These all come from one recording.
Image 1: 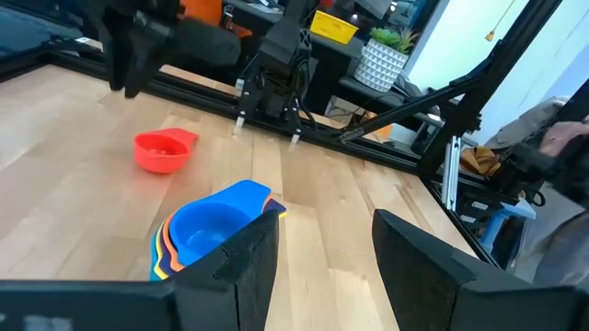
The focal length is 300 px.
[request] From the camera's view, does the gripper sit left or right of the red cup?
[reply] right
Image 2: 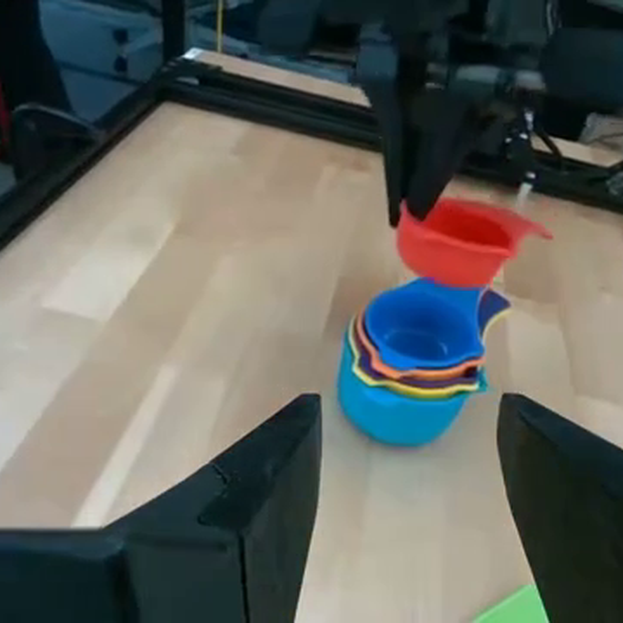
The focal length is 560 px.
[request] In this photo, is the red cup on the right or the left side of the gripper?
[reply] right
